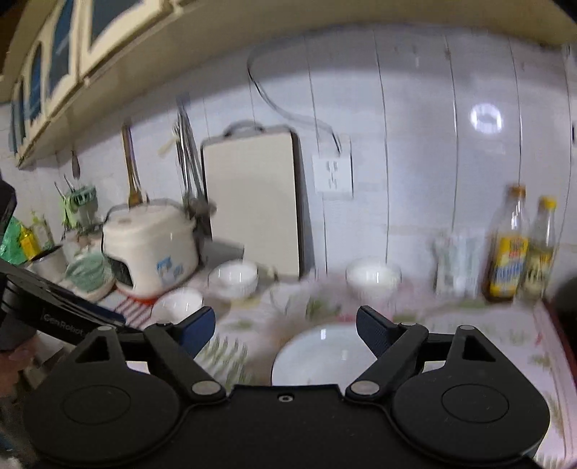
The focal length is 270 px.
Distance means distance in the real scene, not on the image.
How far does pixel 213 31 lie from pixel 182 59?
0.18m

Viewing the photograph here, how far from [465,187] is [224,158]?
0.57m

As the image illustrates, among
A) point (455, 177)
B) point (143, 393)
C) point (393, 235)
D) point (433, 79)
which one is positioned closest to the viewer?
point (143, 393)

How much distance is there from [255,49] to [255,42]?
30 mm

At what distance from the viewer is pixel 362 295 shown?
538mm

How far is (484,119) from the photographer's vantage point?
37.7 centimetres

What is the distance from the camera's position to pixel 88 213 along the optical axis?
104.8cm

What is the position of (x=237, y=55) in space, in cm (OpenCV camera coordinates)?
(-11.9, -48.4, 52.9)

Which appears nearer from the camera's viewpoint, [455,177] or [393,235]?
[455,177]

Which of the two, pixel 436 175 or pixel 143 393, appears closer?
pixel 143 393

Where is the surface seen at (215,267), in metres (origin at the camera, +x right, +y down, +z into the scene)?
(-0.198, 0.045, 0.748)

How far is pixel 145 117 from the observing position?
0.73 metres

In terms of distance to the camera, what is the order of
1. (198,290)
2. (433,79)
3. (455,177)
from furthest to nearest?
1. (198,290)
2. (455,177)
3. (433,79)

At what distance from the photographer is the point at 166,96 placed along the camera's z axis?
0.66m

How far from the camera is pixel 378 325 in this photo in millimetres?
109

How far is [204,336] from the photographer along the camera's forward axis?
0.12 meters

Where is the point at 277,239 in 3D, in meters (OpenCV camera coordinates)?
(-0.018, -0.029, 0.652)

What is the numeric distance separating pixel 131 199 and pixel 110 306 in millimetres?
418

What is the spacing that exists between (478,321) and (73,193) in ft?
5.05

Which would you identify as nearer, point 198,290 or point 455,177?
point 455,177

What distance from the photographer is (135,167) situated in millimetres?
839

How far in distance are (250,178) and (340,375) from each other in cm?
48.2

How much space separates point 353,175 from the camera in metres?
0.56
